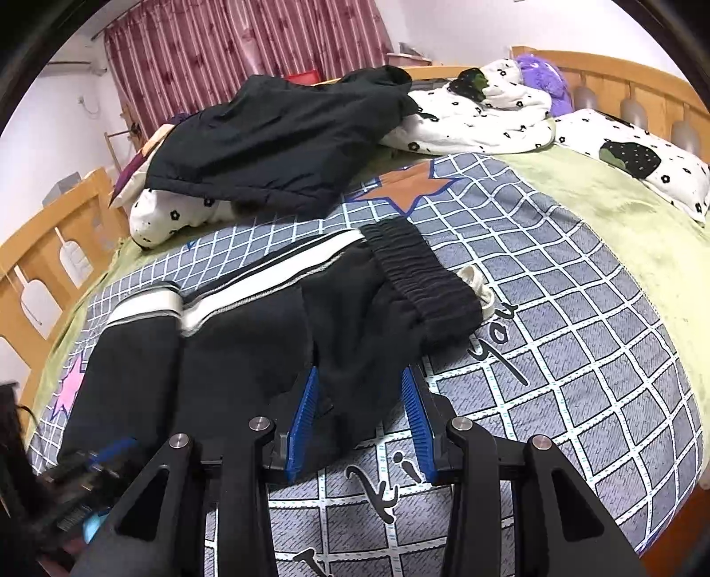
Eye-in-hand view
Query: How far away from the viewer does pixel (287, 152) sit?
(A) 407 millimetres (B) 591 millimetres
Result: A
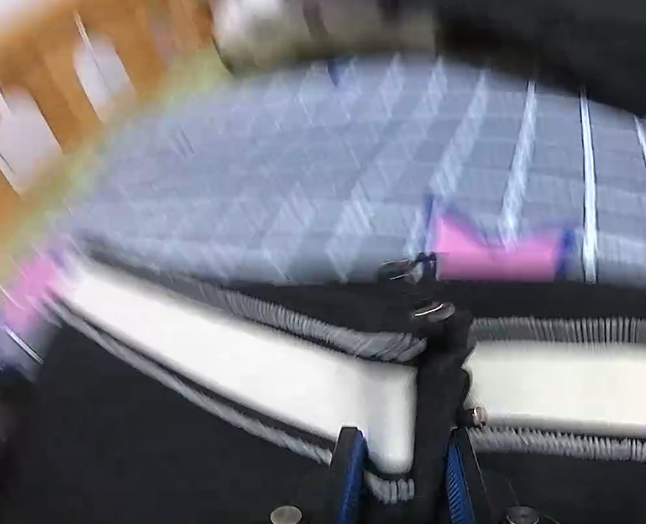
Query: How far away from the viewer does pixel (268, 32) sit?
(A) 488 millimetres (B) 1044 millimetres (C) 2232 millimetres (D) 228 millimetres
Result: A
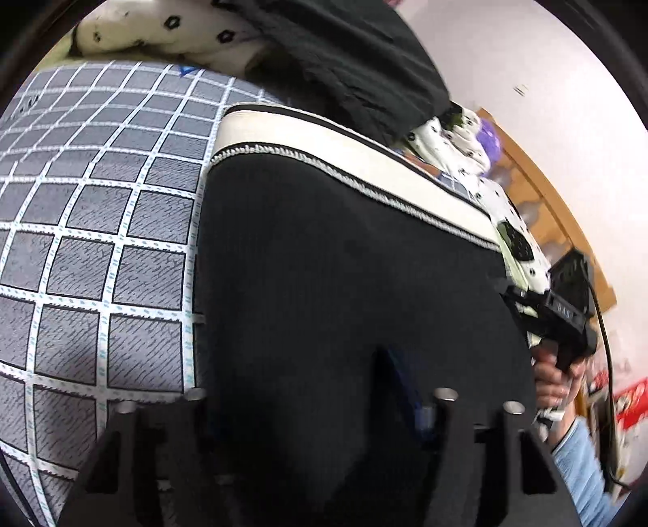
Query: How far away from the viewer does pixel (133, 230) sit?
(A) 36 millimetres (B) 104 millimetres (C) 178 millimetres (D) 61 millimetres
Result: B
